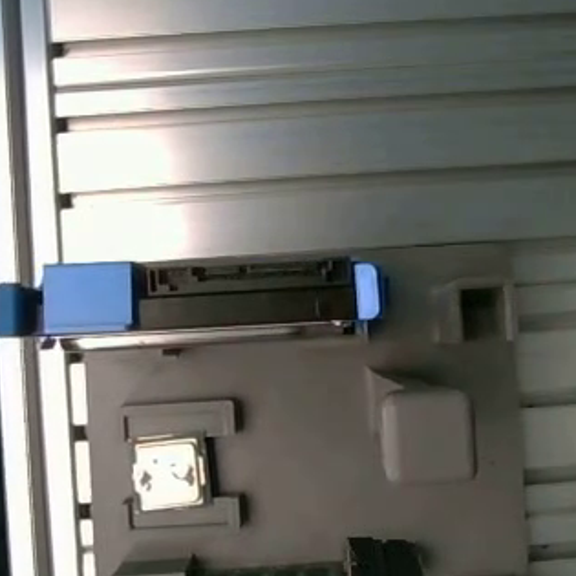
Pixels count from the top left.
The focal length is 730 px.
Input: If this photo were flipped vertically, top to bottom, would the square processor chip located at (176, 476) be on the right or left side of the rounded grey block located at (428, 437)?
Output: left
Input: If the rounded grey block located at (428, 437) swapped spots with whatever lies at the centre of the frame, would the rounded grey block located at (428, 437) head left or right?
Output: left
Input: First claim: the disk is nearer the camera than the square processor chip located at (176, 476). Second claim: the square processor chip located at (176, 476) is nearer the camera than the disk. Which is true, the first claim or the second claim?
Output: the first claim
